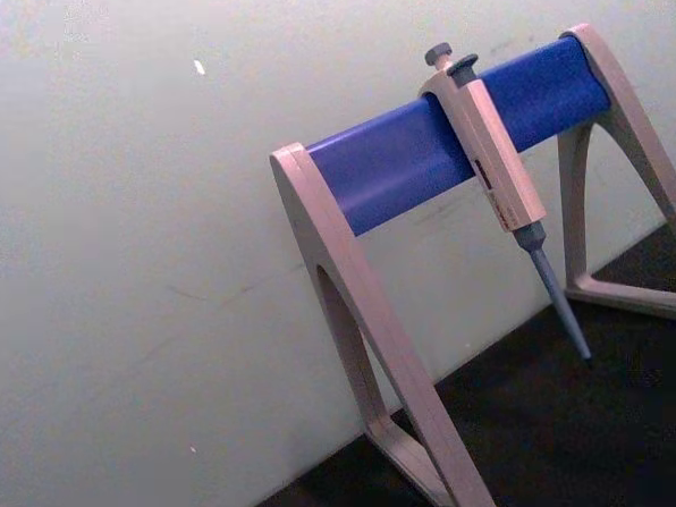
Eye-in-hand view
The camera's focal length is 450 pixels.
- what's the real distance point column 373, row 72 to point column 17, row 415
I need it in cm. Round it. Say it as you would aloud.
- forty centimetres
- Tell me how far into the scene point column 17, row 415 sits, measured from the camera. I need it in cm. Round it. Say it as you would aloud.
- thirty-four centimetres
- How far does point column 263, row 187 lie from the point of view of this shot? I need it in cm. Round it. Say it as you would aloud.
- thirty-seven centimetres
- What's the depth to point column 296, row 282? I need it in cm. Round it. Say it as you would aloud.
- forty centimetres
- Compute the depth of point column 556, row 237 in camera coordinates. I need it in cm. Round it. Say it as you would aloud.
- forty-six centimetres
